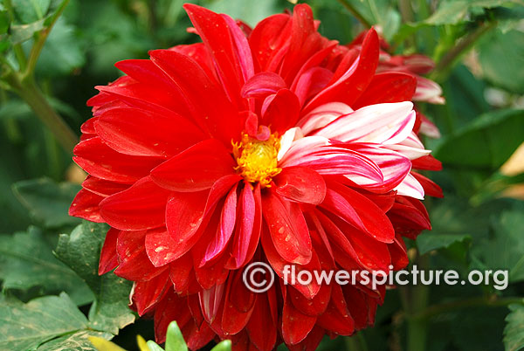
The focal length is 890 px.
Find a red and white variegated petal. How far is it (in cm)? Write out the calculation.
Pixel: (373, 124)
Opposite edges: (313, 134), (415, 116)
Apparent size = sqrt((415 - 313)^2 + (134 - 116)^2) = 104 px
Physical size ≈ 3.6 cm
Depth = focal length * physical size / apparent size = 890 * 3.6 / 104 = 30.8 cm
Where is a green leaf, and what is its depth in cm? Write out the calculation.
Pixel: (102, 285)
Opposite edges: (75, 228), (120, 328)
Apparent size = sqrt((120 - 75)^2 + (328 - 228)^2) = 110 px
Physical size ≈ 4.4 cm
Depth = focal length * physical size / apparent size = 890 * 4.4 / 110 = 35.6 cm
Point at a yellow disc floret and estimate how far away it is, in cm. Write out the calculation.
Pixel: (258, 159)
Opposite edges: (250, 136), (265, 186)
Apparent size = sqrt((265 - 250)^2 + (186 - 136)^2) = 52 px
Physical size ≈ 1.9 cm
Depth = focal length * physical size / apparent size = 890 * 1.9 / 52 = 32.5 cm
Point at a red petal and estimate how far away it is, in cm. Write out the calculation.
Pixel: (147, 132)
Opposite edges: (95, 127), (203, 138)
Apparent size = sqrt((203 - 95)^2 + (138 - 127)^2) = 109 px
Physical size ≈ 3.8 cm
Depth = focal length * physical size / apparent size = 890 * 3.8 / 109 = 31.0 cm
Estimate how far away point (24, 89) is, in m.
0.387
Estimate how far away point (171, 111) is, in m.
0.310
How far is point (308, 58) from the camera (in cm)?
33.7
